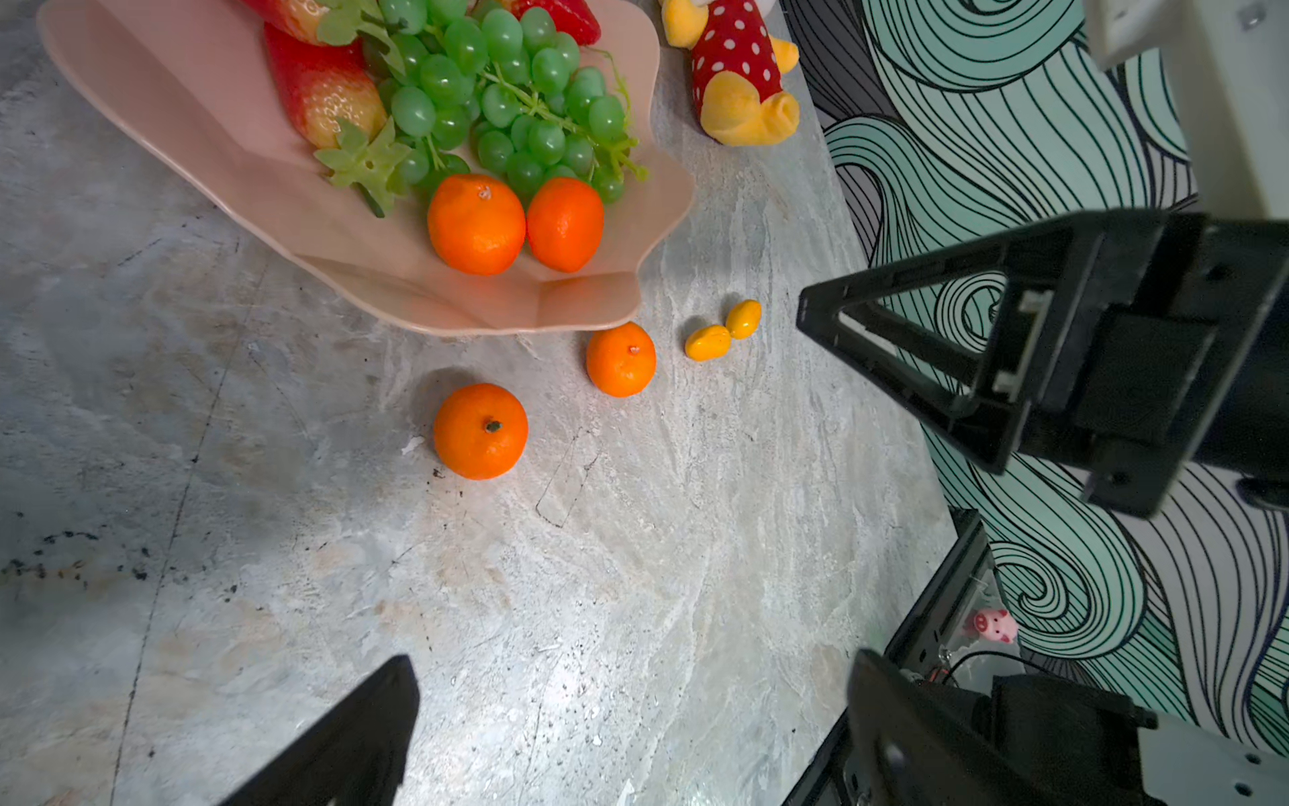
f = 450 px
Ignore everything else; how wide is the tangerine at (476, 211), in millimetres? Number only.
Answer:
41
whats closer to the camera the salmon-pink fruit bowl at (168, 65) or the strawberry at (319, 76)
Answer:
salmon-pink fruit bowl
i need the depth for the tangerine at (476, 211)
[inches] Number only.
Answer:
7.7
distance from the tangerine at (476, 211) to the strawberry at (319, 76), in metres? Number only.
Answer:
0.074
